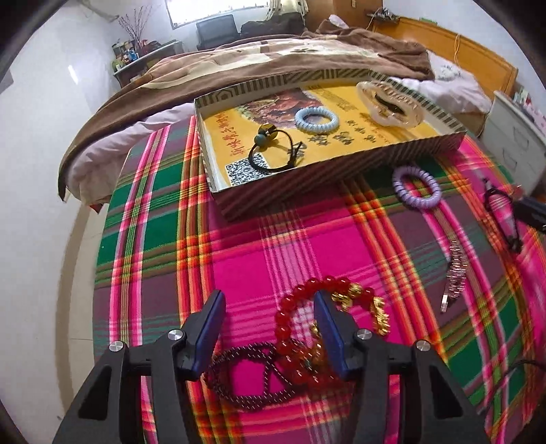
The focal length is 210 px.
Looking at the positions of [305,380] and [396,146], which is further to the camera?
[396,146]

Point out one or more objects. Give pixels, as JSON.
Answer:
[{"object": "black tie", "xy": [273, 150]}, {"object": "red bead bracelet", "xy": [300, 308]}, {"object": "dark bead bracelet", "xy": [245, 375]}]

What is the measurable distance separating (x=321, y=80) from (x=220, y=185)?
275 mm

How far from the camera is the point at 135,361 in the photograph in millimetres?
59

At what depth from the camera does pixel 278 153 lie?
194mm

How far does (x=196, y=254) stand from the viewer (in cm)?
15.4

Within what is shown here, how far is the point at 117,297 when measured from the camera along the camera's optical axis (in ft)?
0.466

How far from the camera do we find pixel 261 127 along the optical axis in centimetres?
19.8

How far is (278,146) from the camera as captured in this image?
20.1 cm

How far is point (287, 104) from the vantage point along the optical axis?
0.251 metres

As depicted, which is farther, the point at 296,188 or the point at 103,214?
the point at 103,214

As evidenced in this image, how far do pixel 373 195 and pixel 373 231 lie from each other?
1.41 inches

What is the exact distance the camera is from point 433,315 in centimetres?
10.5

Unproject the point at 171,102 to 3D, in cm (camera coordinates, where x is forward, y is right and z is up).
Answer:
(43.2, -26.8, 36.9)

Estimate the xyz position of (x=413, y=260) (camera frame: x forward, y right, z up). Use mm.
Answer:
(128, 105, -16)

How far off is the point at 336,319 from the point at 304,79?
355 mm

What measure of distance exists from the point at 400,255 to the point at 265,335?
0.356ft

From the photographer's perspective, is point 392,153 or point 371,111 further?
point 371,111
